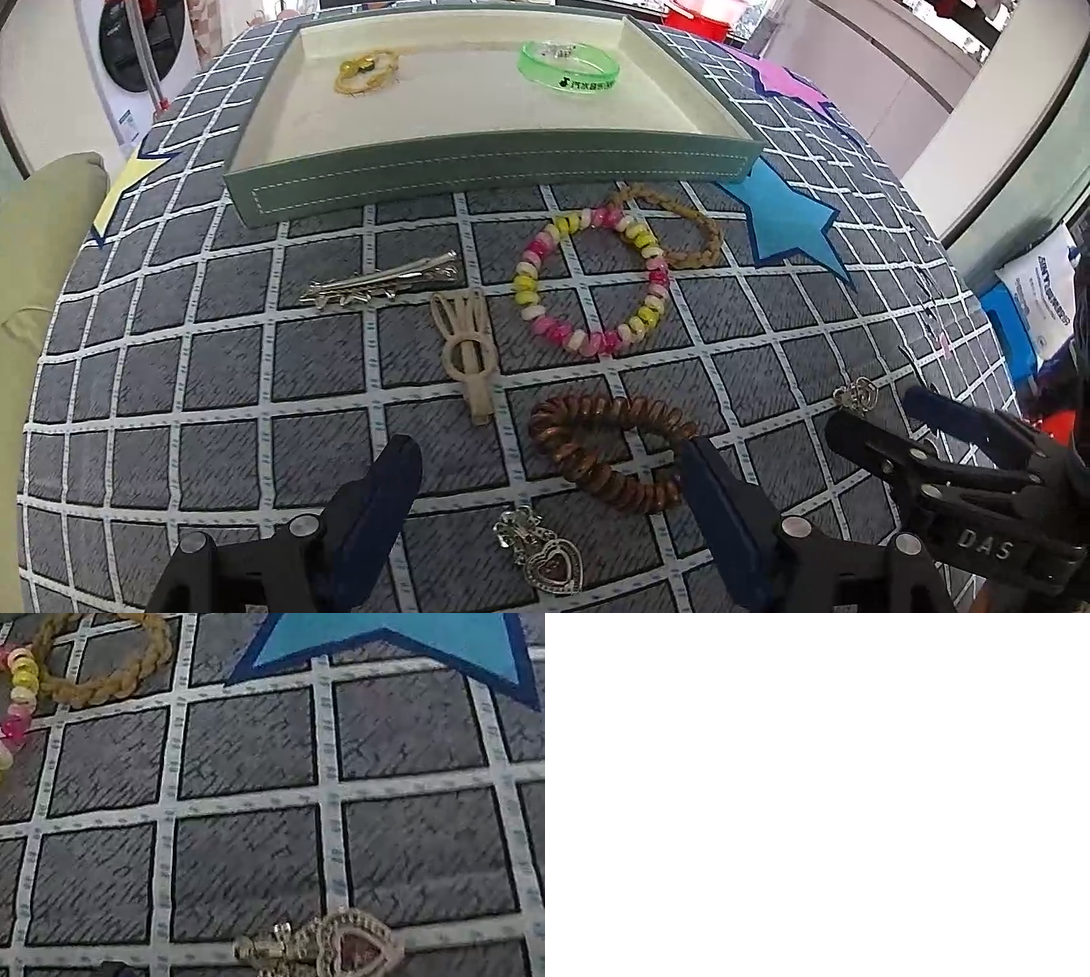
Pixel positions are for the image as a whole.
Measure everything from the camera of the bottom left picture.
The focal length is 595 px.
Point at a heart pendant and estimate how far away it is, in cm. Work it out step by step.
Location: (323, 961)
Edges: (257, 972), (401, 940)
Size in pixels = sqrt((401 - 257)^2 + (972 - 940)^2) = 148 px
Real size ≈ 3.3 cm
Distance = focal length * real size / size in pixels = 595 * 3.3 / 148 = 13.3 cm
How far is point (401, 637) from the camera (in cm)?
17.1
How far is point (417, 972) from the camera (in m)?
0.12
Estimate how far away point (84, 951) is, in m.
0.14
